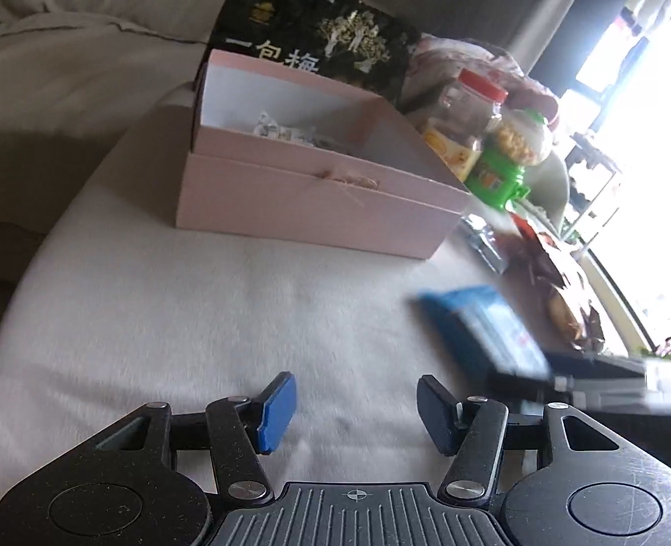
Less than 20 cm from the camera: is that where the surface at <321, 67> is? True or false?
false
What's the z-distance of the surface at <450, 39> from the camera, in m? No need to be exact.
approx. 0.53 m
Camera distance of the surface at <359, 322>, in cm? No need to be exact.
approx. 22 cm
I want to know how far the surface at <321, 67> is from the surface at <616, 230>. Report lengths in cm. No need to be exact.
approx. 259 cm
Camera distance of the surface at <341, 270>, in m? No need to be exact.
approx. 0.24 m
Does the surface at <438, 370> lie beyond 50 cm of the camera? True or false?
false
